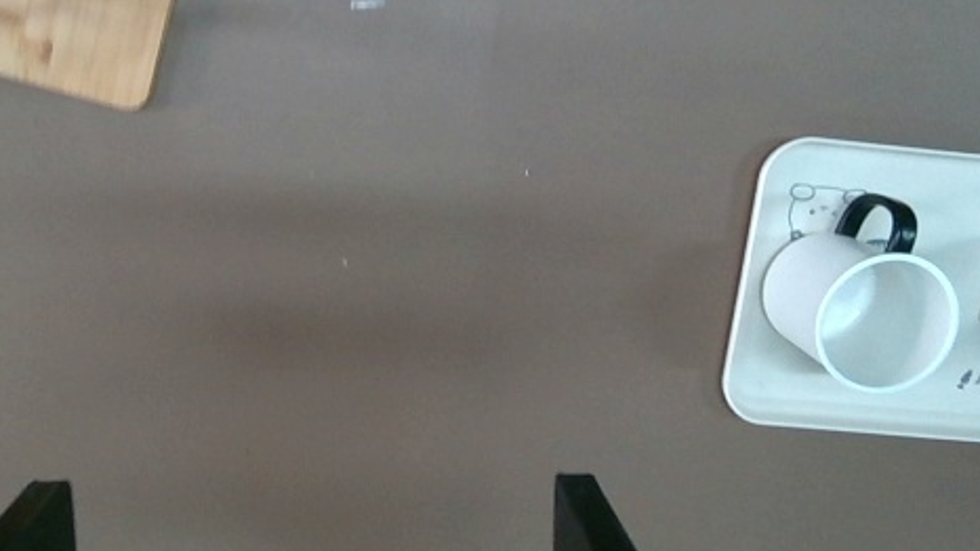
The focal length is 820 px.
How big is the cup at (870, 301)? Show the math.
Actual size ≈ 9.6 cm
Edges: (802, 349), (928, 262)
Size in the image = √((928 - 802)² + (349 - 262)²) = 153 px
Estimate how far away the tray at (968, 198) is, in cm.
64.0
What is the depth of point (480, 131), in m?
0.585
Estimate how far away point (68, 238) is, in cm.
59.1
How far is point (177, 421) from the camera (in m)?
0.615
